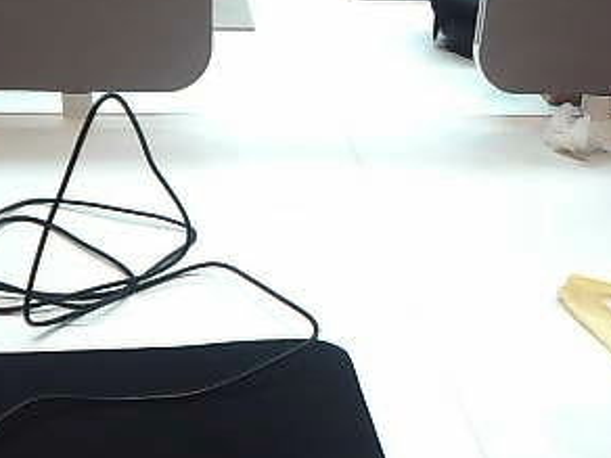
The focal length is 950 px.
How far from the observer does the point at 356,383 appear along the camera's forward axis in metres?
0.413

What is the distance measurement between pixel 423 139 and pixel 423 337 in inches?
11.23

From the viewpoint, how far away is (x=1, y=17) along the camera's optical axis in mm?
675

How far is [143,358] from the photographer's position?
0.420 metres

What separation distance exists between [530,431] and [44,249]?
27.7 cm

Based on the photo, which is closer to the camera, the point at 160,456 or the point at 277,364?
the point at 160,456

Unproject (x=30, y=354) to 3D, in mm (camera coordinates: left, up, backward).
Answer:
(123, -56, -418)

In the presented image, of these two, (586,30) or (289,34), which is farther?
(289,34)

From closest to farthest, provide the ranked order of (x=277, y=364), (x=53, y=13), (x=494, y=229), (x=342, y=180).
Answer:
(x=277, y=364)
(x=494, y=229)
(x=342, y=180)
(x=53, y=13)

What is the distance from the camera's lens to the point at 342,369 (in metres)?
0.423

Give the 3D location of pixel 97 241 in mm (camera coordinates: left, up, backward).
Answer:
(118, -7, -534)

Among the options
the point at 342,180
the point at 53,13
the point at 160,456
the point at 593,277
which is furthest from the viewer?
the point at 53,13

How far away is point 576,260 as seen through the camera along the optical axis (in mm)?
545

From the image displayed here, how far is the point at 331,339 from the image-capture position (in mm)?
452

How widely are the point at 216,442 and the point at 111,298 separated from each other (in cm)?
13.3

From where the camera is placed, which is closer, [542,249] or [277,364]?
[277,364]

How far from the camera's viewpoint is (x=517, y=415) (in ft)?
1.333

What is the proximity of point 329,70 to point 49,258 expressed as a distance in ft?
1.407

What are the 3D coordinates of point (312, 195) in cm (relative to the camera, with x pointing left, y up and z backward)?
(-0.5, 2.1, -61.0)

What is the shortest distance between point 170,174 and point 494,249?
0.219 metres

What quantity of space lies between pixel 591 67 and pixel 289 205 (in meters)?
0.283

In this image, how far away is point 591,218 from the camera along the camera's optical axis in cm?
59.9

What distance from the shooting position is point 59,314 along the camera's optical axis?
0.459m
